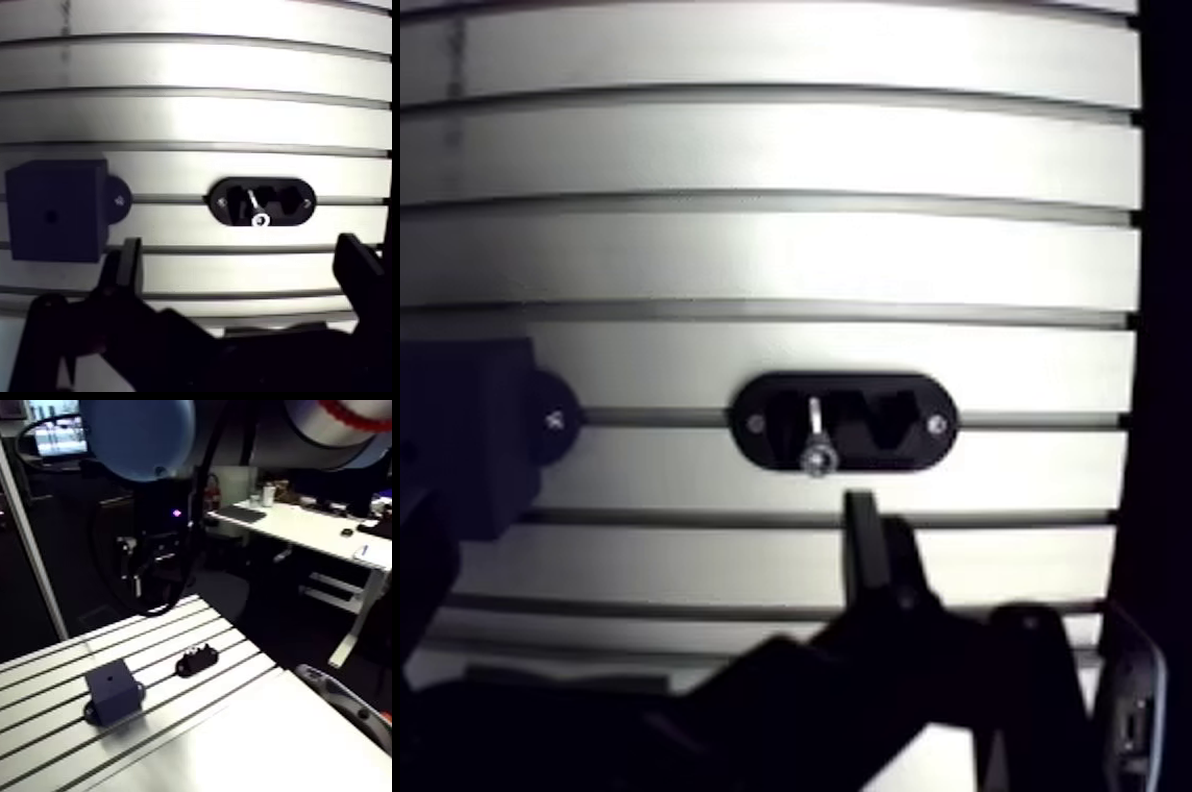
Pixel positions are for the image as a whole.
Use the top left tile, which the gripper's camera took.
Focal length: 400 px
the black oval holder at (x=264, y=202) maximum length (millimeters):
107
Euclidean distance the black oval holder at (x=264, y=202) to the dark blue block at (x=55, y=209) (millimeters):
175
the black oval holder at (x=264, y=202) depth value (millimeters):
342
